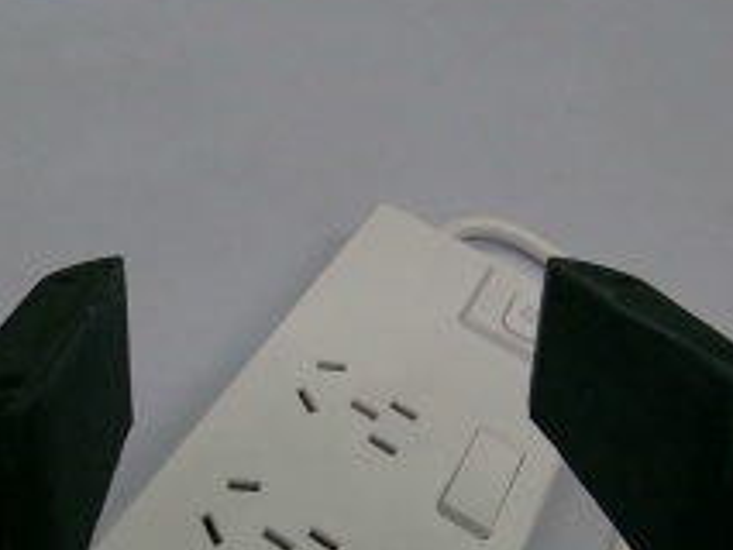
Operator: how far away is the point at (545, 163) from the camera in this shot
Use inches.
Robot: The camera is separated from the point at (545, 163) by 12.8 in.
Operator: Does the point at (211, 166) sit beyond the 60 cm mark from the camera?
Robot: No
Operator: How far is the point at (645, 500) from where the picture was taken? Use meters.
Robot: Along the camera's viewing axis, the point at (645, 500) is 0.089 m out.
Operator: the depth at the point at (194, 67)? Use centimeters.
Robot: In this image, the depth of the point at (194, 67) is roughly 32.1 cm.
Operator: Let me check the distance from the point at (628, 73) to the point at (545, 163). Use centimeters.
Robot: The point at (628, 73) and the point at (545, 163) sit about 9.3 cm from each other.
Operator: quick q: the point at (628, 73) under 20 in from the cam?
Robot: Yes
